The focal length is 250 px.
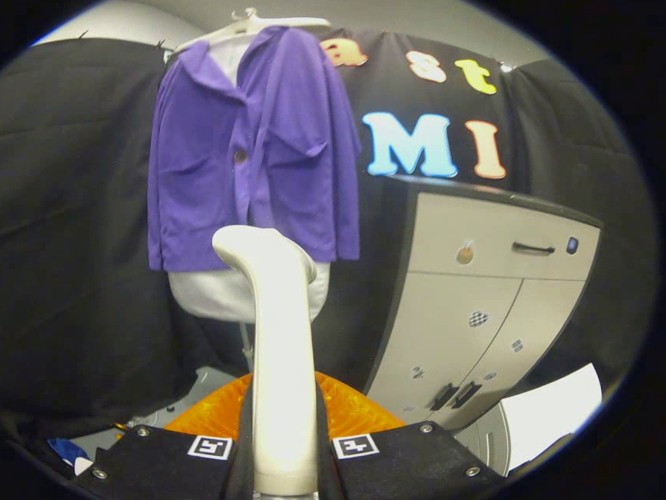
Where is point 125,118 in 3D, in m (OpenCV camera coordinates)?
(-0.777, -0.648, 0.623)

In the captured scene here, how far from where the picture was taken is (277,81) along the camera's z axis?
1.106ft

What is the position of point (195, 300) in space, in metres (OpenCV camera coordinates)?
(-0.276, 0.116, 0.451)

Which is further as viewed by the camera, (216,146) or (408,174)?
(408,174)

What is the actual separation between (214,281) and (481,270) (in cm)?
48.7

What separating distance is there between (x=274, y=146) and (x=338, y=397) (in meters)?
0.372

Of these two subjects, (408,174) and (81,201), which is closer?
(81,201)

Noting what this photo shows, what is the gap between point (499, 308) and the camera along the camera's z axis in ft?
1.406

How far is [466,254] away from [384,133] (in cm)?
70.7

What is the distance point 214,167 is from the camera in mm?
380

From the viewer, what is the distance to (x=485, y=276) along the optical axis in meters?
0.406

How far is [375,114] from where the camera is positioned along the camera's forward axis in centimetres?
86.0

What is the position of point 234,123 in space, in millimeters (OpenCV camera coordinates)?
(-153, -250, 357)

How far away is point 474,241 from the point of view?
383 millimetres

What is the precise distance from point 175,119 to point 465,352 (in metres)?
0.827

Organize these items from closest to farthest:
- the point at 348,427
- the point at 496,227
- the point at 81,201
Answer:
the point at 348,427 < the point at 496,227 < the point at 81,201

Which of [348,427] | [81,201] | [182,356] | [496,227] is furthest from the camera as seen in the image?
[182,356]

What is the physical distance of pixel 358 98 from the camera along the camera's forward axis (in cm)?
84.7

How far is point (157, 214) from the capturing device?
0.414 m

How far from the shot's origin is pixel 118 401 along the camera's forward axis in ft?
2.030

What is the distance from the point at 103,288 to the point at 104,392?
55.9 cm

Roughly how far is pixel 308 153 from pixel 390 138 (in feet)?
2.145

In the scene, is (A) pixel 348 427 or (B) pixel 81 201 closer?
(A) pixel 348 427
